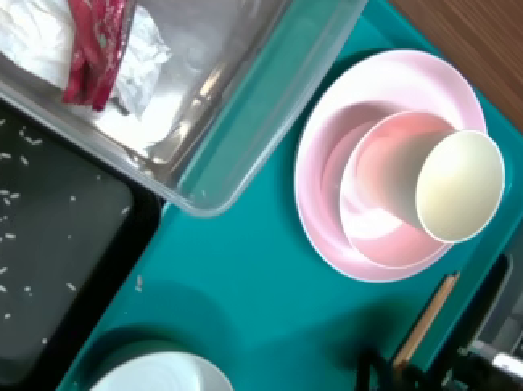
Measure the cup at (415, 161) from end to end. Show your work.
True size ≈ 10.6 cm
Edges: (365, 134), (498, 207)
Size in pixels = √((498 − 365)² + (207 − 134)²) = 152 px
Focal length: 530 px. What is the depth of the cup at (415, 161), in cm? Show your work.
Distance from the camera = focal length × true size / size in pixels = 530 × 10.6 / 152 = 37.0 cm
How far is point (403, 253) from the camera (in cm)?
43.8
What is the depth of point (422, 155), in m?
0.338
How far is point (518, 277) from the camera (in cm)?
46.9
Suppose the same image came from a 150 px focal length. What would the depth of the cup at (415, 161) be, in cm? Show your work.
Distance from the camera = focal length × true size / size in pixels = 150 × 10.6 / 152 = 10.5 cm
